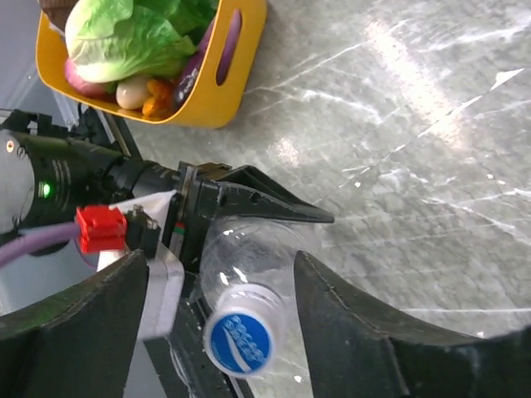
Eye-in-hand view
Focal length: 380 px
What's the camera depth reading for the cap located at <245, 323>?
about 14.3 centimetres
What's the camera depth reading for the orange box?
about 42.8 centimetres
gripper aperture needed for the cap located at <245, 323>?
about 2.8 centimetres
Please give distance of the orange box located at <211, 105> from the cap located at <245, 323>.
about 33.0 centimetres
